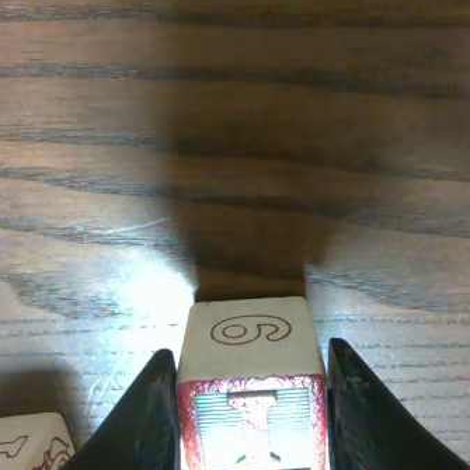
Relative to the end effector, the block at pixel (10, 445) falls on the left.
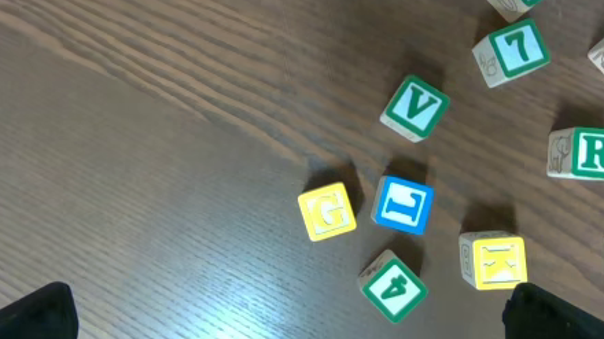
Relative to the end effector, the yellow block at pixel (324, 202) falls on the right.
